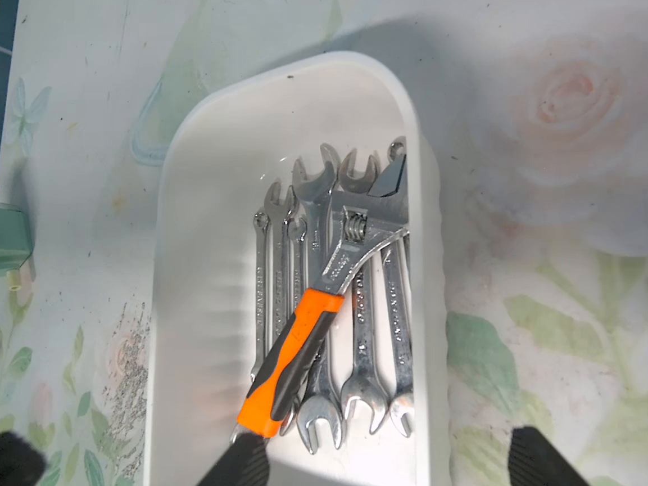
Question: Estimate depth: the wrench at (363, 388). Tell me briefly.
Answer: Roughly 219 millimeters from the viewpoint.

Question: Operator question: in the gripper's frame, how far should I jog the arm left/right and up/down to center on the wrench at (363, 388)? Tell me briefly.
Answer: Move 8 millimeters left and 89 millimeters down.

